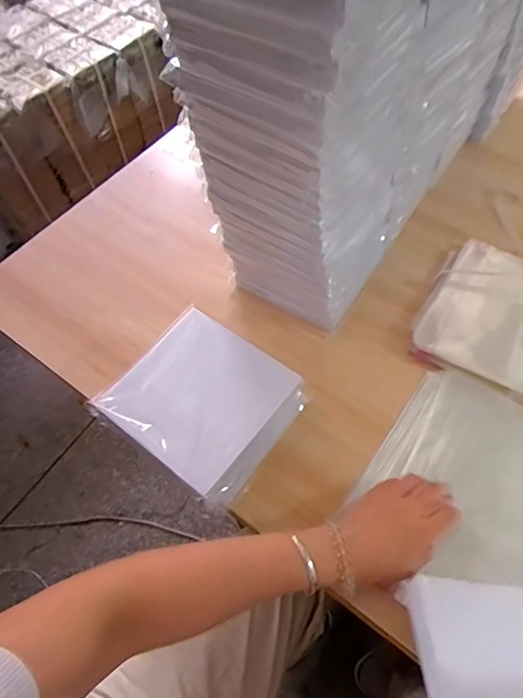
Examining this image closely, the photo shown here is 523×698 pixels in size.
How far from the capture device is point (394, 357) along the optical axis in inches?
24.13

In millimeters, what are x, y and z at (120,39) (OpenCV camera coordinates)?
(-403, -884, 1384)

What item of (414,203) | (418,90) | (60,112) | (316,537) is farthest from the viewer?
(60,112)

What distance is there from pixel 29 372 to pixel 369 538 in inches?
54.45

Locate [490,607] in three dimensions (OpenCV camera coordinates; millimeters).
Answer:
(190, 213, 401)

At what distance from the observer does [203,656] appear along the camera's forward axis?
1.614 ft

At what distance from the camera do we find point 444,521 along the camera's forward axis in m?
0.442

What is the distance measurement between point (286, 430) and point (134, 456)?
3.139 feet

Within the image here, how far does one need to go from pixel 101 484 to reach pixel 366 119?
1239 millimetres

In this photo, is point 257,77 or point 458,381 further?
point 458,381

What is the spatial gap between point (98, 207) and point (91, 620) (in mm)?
617

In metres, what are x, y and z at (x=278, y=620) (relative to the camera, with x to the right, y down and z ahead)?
(0.019, 0.297, 0.532)

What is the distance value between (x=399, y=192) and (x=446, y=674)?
0.504m

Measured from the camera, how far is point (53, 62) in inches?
53.27

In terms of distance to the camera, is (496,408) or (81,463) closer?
(496,408)

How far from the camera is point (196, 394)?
487mm

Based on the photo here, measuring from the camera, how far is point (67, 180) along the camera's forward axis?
1.445m

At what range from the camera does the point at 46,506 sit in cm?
135.5

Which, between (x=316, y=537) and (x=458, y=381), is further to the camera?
(x=458, y=381)

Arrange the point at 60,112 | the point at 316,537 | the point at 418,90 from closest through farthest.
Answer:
the point at 316,537 < the point at 418,90 < the point at 60,112

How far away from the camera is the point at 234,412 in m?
0.474

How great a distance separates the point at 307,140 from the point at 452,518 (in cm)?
35.5

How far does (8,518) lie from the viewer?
1.338 m
